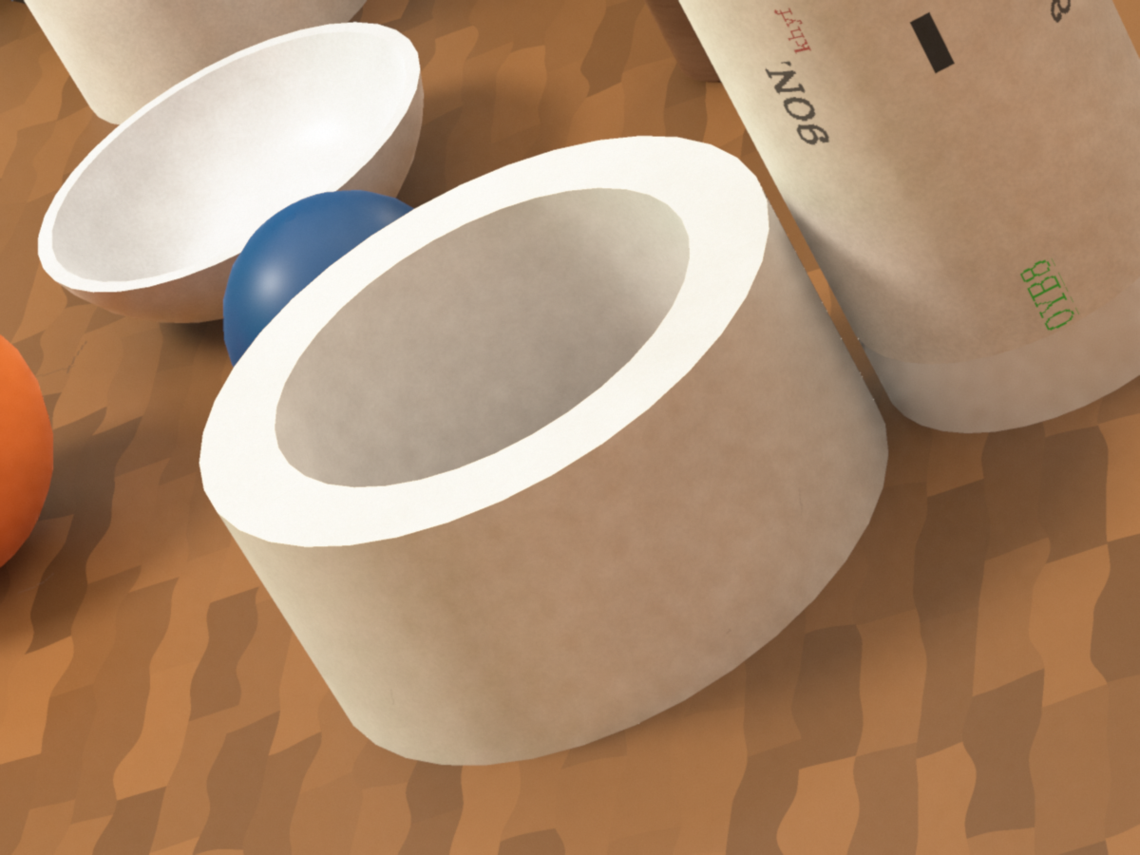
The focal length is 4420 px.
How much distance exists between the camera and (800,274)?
0.719 meters

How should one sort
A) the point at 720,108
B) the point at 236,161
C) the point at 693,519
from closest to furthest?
the point at 693,519
the point at 720,108
the point at 236,161

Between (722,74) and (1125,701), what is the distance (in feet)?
0.408

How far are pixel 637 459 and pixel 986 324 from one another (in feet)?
0.214

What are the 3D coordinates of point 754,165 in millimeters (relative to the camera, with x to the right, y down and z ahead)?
(35, -49, 830)

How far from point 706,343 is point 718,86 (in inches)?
7.08

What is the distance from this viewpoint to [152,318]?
0.863m

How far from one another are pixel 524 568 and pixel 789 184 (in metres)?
0.078

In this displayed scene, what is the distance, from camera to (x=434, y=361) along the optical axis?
0.766 metres

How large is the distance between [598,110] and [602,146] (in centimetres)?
12.1

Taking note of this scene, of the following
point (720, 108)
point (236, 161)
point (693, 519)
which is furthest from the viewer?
point (236, 161)

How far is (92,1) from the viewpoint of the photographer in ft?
3.108

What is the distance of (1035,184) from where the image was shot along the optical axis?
2.285 feet

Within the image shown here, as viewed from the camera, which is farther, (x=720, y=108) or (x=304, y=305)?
(x=720, y=108)

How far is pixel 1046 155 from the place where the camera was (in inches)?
27.38

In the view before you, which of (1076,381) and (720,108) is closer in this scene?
(1076,381)

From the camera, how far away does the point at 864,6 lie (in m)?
0.677

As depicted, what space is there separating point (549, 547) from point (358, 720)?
0.210 feet

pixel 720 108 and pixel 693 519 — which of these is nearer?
pixel 693 519

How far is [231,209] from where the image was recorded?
90.6cm

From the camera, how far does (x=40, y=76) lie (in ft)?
3.330

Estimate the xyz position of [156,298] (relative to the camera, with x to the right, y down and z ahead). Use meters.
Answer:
(-0.080, -0.025, 0.851)

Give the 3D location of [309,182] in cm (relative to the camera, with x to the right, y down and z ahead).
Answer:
(-5.3, -5.0, 90.0)
